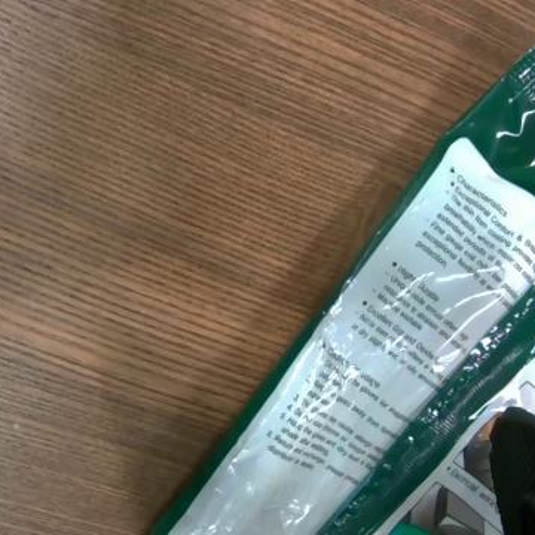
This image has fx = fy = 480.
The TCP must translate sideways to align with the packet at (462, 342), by 0.073m to the right.
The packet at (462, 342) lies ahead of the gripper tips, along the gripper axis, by 0.059m.
